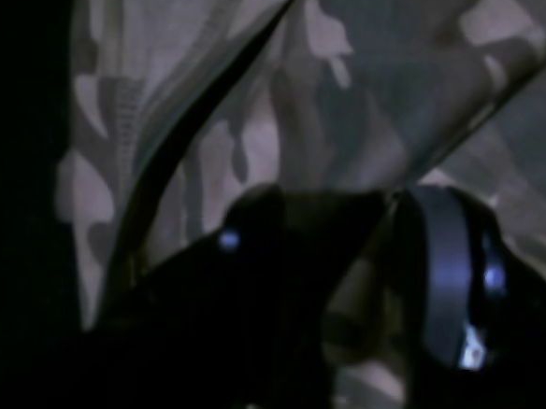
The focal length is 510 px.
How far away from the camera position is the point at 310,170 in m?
0.13

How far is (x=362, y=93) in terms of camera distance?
12.9cm

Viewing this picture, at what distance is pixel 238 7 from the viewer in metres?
0.14

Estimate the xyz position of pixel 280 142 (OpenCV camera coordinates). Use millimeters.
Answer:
(2, -16, 134)

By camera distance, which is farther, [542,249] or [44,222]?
[44,222]

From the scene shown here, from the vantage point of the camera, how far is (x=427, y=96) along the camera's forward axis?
0.12m

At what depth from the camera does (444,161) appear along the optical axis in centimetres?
11.9

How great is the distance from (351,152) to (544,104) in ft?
0.16

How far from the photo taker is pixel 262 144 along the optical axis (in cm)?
13.6

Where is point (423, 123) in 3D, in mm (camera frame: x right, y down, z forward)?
(37, -20, 122)

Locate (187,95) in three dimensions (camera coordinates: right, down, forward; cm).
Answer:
(-2.1, -2.8, 14.3)

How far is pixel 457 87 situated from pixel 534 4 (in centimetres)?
2.9

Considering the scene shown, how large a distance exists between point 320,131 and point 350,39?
1.05 inches

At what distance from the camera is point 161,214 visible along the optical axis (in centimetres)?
14.3

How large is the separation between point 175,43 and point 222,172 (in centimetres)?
3.8

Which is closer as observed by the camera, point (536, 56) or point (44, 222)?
point (536, 56)

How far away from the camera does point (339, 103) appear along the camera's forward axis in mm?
131

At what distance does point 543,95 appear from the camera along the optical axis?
0.12 meters

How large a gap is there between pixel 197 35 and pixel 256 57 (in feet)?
0.05
